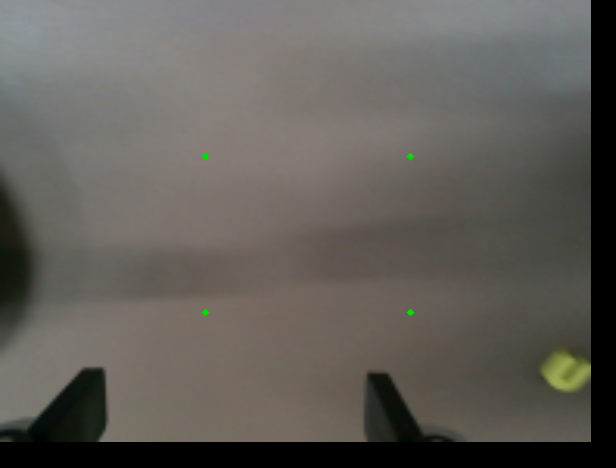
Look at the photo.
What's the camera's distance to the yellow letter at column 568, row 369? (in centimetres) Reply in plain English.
The depth of the yellow letter at column 568, row 369 is 27.7 centimetres.
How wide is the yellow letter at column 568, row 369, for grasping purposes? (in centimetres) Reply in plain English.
The real-world width of the yellow letter at column 568, row 369 is close to 2.9 centimetres.
